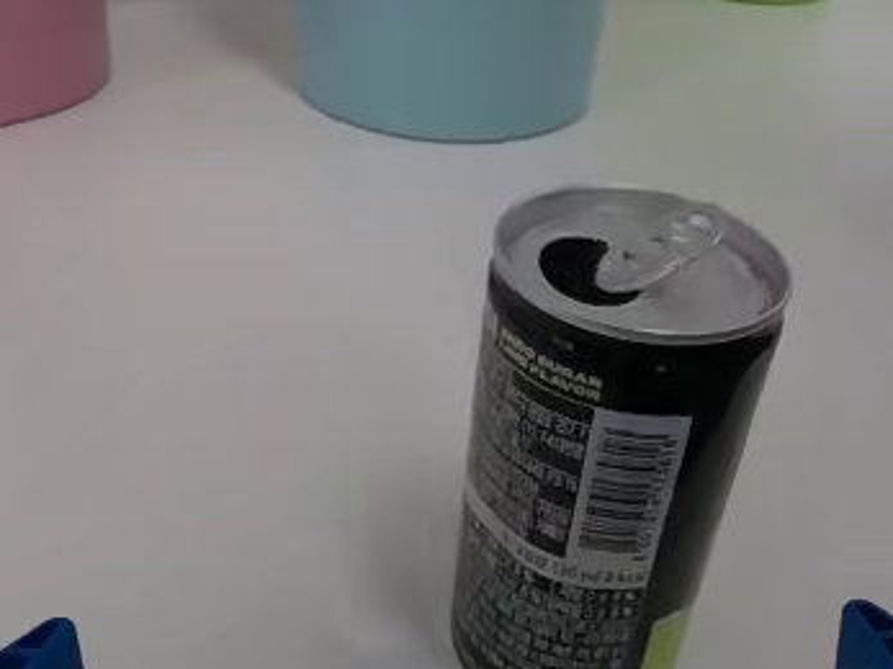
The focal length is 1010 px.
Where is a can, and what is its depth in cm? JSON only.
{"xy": [616, 392], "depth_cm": 16.3}
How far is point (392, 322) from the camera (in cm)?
34.0
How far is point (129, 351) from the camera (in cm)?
31.7
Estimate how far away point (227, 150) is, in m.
0.444
